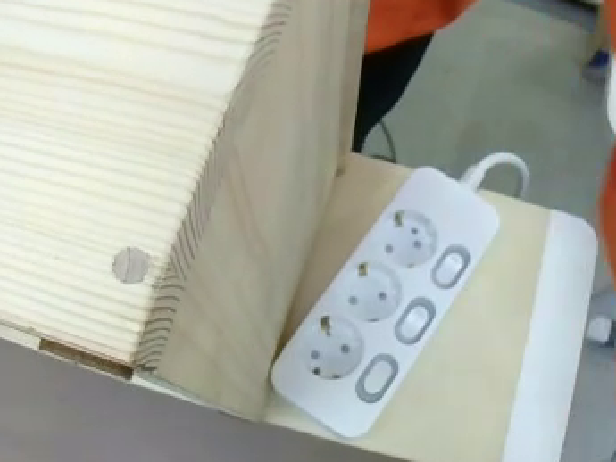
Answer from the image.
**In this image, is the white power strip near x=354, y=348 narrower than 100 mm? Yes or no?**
Yes.

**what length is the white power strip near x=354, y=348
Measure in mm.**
177 mm.

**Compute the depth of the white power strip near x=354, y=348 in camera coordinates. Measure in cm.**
38 cm.

